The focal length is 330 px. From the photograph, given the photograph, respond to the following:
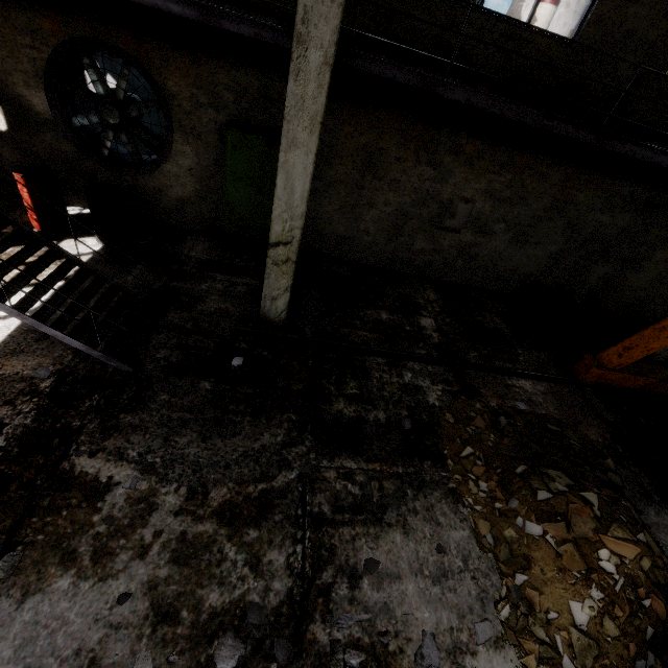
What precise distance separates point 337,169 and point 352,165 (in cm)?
32

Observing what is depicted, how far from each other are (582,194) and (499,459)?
6.73 metres

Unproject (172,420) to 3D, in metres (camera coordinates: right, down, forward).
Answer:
(-2.06, 1.10, 4.27)

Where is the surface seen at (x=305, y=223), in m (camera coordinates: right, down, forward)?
(-0.68, -2.63, 7.96)

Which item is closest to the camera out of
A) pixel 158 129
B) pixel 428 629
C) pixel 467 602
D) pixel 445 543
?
pixel 428 629

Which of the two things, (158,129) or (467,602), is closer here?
(467,602)

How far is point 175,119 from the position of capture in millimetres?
6504

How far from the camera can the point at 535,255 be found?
8727mm

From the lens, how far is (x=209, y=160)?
6.99 m

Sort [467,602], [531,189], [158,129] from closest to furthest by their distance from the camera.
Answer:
[467,602], [531,189], [158,129]

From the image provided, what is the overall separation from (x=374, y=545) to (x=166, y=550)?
2149 millimetres

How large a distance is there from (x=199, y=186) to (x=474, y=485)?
7718mm

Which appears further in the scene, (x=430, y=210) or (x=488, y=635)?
(x=430, y=210)

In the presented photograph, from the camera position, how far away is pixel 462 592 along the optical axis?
3.59m

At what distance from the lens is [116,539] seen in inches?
127

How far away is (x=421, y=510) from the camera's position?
415cm

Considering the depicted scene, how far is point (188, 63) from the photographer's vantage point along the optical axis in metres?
5.95

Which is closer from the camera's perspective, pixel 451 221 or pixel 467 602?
pixel 467 602

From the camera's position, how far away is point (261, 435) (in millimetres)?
4395

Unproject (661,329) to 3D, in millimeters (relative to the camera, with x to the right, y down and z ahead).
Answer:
(5603, -80, 5719)

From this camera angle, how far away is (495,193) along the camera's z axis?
25.1 feet

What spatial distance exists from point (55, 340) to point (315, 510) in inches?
169

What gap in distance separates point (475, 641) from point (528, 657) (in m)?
0.54
